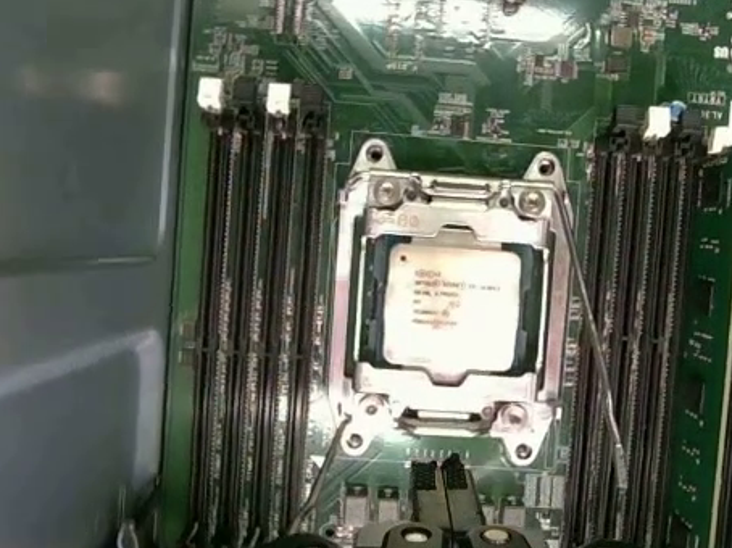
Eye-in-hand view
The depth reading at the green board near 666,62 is 20.2 cm.
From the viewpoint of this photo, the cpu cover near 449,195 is 20.1 cm away.
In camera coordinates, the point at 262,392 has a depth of 21.1 cm.
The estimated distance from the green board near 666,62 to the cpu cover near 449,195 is 8.5 cm.
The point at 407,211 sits 20.1 cm from the camera.
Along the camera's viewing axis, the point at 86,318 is 16.1 cm out.
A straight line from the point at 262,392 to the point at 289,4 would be 12.6 cm long.
